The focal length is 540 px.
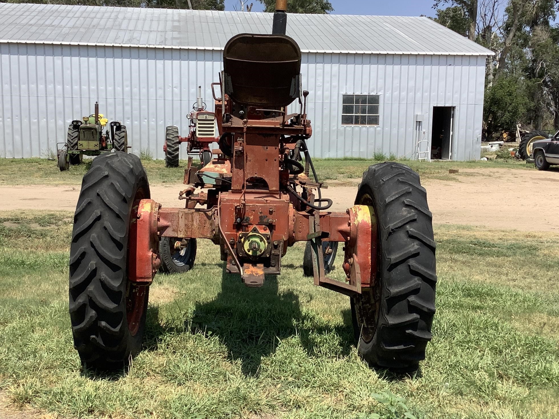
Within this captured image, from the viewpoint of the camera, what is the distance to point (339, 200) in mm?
12486

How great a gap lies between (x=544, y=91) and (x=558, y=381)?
43.4 metres

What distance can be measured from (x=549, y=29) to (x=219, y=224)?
45433 mm

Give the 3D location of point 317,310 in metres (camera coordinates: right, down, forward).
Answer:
(0.35, 0.91, 4.93)

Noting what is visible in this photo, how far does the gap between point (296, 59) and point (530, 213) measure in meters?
9.85

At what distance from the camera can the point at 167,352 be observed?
3.85 metres

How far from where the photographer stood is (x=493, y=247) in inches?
327

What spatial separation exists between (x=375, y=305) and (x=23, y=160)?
19.2 metres

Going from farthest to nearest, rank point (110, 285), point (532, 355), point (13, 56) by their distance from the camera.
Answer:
point (13, 56) > point (532, 355) > point (110, 285)

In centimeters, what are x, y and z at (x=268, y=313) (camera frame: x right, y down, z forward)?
(-10, 90, 466)

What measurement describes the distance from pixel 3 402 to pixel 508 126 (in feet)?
116

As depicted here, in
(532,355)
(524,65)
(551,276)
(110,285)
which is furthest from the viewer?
(524,65)

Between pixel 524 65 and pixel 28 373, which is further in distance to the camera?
pixel 524 65

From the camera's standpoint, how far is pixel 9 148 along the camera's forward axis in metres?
20.6

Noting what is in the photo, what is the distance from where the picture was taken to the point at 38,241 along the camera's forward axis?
7510mm

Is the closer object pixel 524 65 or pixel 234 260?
pixel 234 260

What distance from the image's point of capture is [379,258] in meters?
3.71

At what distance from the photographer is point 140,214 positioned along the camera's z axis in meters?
3.64

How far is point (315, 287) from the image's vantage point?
5.80m

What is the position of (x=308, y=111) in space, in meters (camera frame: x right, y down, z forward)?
(1.17, -3.95, 21.70)

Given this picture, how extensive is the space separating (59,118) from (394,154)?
45.0 ft

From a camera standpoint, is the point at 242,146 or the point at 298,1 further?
the point at 298,1

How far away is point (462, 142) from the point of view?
937 inches
